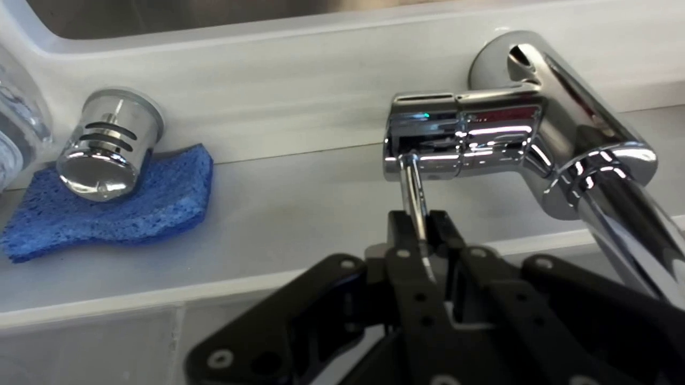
Taking the blue sponge as reference, does the thin lever lie to the right or left of it in the picture?
right
To get the short side cylinder over to the blue sponge, would it have to go right or left in the image?
left
To get the thin lever over to the chrome cap at (99,166), would it have to go right or left in the image?
left
